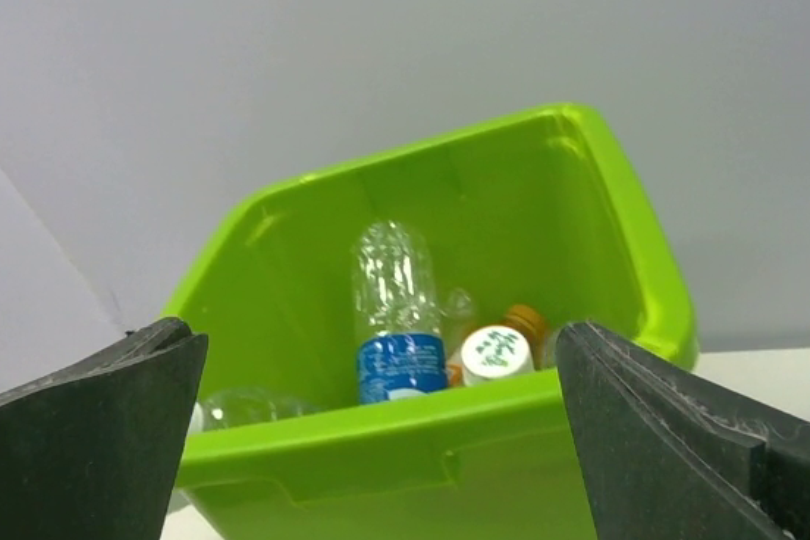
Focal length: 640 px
Question: After exchanging the positions of the plastic bottle near (401, 361) and the cap near (496, 354), would the camera see the cap near (496, 354) as the nearer of the two?
Answer: No.

Question: If you ran a tape measure from the lens to each object, which of the cap near (496, 354) or the plastic bottle near (401, 361) would give the smaller reading?
Answer: The cap.

